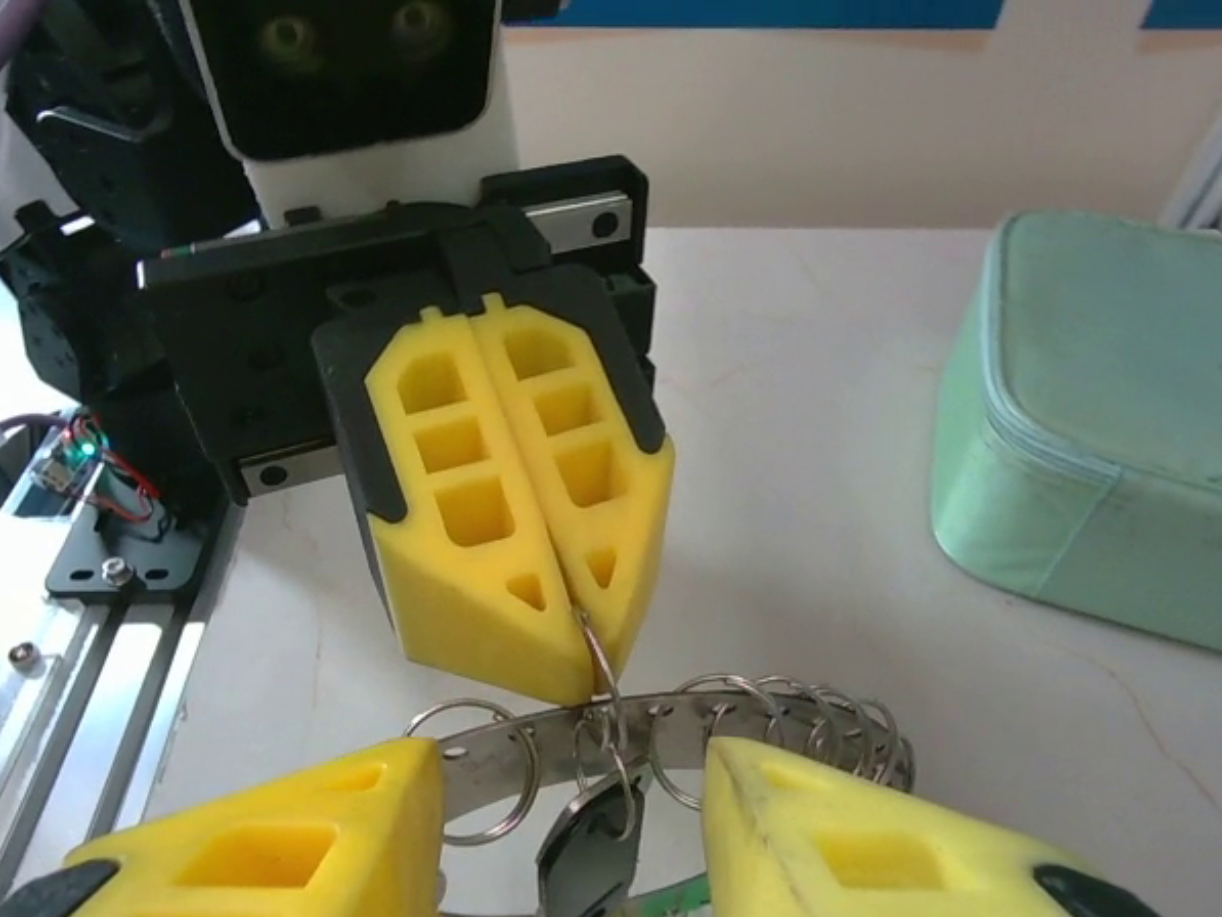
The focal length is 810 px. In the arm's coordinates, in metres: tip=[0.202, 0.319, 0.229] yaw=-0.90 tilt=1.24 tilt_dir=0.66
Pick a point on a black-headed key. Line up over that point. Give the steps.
Black-headed key: at (584, 864)
Where the gripper would land: (566, 864)
Error right in the picture ≈ 0.003 m
Error up in the picture ≈ 0.002 m
Picture right, in the arm's axes = (cos(yaw), sin(yaw)) = (cos(-0.90), sin(-0.90)) = (0.622, -0.783)
Picture up, in the arm's axes = (-sin(yaw), cos(yaw)) = (0.783, 0.622)
Move = error right × picture right + error up × picture up = 0.003 × (0.622, -0.783) + 0.002 × (0.783, 0.622) = (0.003, -0.001) m
Goal = tip + move = (0.202, 0.319) + (0.003, -0.001) = (0.205, 0.318) m
Distance to move = √(0.003² + (-0.001)²) = 0.003 m
Lined up already (within 0.02 m)? 0.003 < 0.02, so yes
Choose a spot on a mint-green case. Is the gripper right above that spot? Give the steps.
Mint-green case: at (1089, 441)
Where the gripper would land: (566, 864)
Error right in the picture ≈ 0.218 m
Error up in the picture ≈ 0.207 m
Picture right, in the arm's axes = (cos(yaw), sin(yaw)) = (cos(-0.90), sin(-0.90)) = (0.622, -0.783)
Picture up, in the arm's axes = (-sin(yaw), cos(yaw)) = (0.783, 0.622)
Move = error right × picture right + error up × picture up = 0.218 × (0.622, -0.783) + 0.207 × (0.783, 0.622) = (0.298, -0.042) m
Goal = tip + move = (0.202, 0.319) + (0.298, -0.042) = (0.500, 0.277) m
Distance to move = √(0.298² + (-0.042)²) = 0.301 m
Lined up (within 0.02 m)? 0.301 ≥ 0.02, so no
